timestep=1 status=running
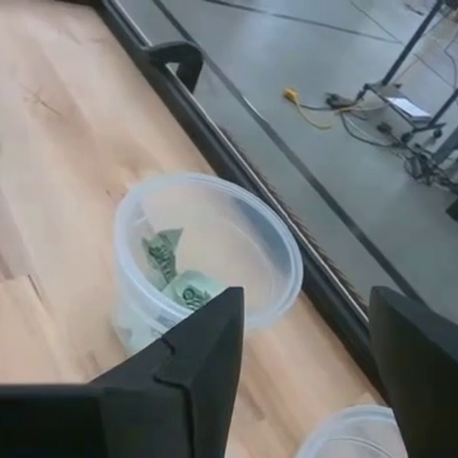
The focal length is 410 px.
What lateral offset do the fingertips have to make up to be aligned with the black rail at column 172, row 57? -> About 120 mm left.
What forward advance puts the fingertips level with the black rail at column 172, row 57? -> Around 411 mm forward.
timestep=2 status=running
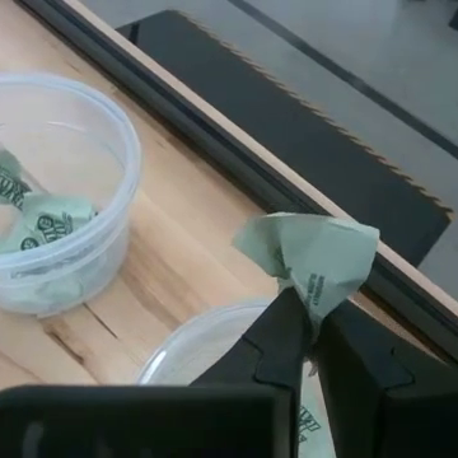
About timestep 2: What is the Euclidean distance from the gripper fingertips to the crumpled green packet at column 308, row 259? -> About 20 mm straight-line.
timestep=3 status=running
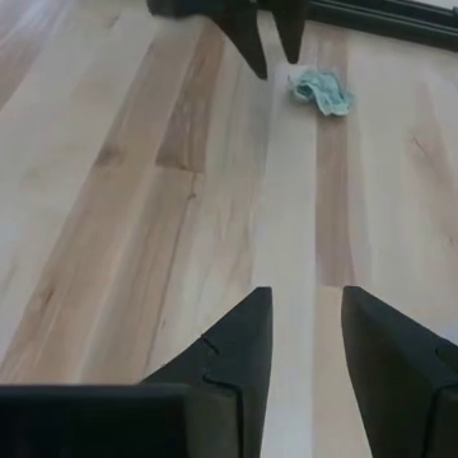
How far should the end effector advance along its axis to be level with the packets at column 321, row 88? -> Around 339 mm forward.
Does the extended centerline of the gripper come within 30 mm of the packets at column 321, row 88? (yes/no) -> no
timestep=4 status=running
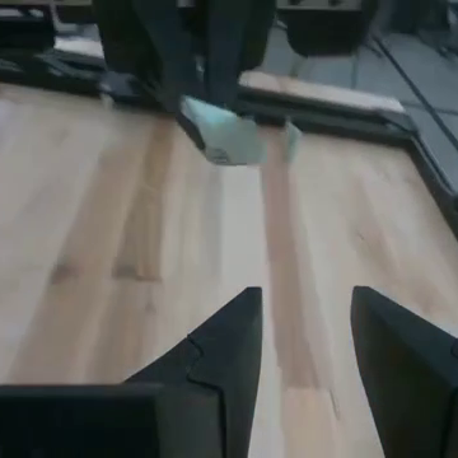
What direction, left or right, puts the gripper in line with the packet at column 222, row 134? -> Going by the photo, left.
